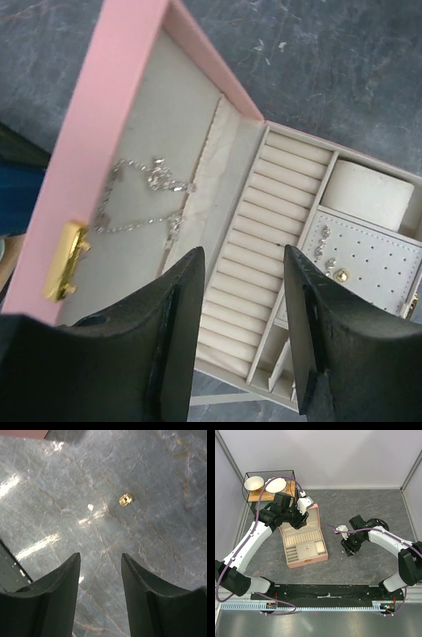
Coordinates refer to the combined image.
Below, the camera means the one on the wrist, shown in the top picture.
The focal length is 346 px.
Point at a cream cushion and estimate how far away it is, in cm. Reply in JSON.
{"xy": [366, 192], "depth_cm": 29.3}
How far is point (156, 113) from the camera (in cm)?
18.2
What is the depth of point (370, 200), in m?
0.293
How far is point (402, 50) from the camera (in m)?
0.360
